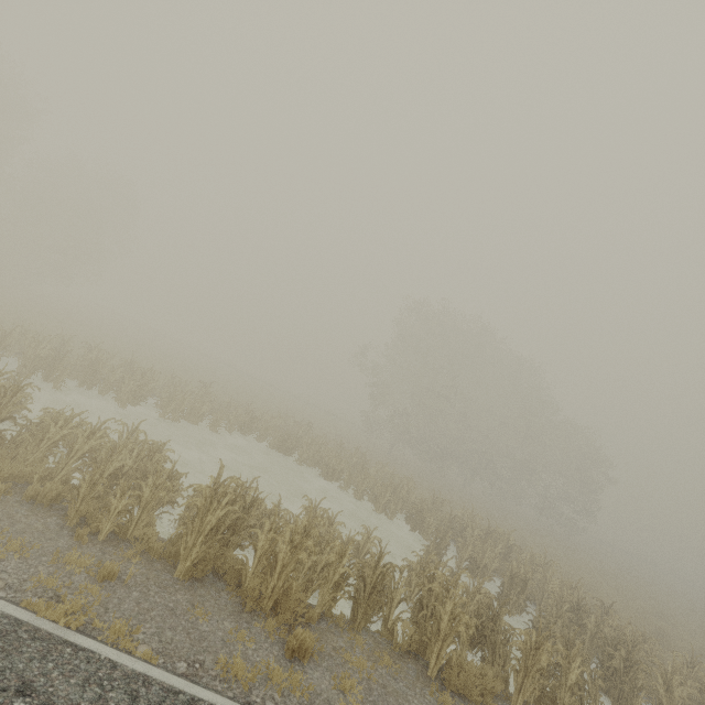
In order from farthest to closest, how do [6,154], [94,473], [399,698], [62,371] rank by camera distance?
[6,154] → [62,371] → [94,473] → [399,698]

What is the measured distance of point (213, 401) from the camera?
21.0m

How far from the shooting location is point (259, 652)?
6.03 m

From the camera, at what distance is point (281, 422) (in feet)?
81.9

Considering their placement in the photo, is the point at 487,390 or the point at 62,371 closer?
the point at 62,371

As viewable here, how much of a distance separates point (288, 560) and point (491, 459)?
32902 millimetres

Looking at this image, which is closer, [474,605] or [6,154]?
[474,605]

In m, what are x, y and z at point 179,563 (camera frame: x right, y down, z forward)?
(-3.60, 4.37, 7.31)

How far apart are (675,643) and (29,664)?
26.2 metres

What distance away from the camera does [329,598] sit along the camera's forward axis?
7504mm

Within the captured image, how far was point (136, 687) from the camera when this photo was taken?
4441 mm

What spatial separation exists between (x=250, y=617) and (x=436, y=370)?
94.5 feet

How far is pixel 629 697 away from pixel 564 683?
12.1ft

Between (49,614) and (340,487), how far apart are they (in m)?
15.3

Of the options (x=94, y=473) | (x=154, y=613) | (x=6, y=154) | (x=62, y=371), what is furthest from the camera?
(x=6, y=154)

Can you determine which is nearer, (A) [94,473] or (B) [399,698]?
(B) [399,698]

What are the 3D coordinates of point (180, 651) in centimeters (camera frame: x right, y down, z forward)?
(-264, 458, 540)

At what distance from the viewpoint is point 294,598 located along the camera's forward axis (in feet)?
23.3
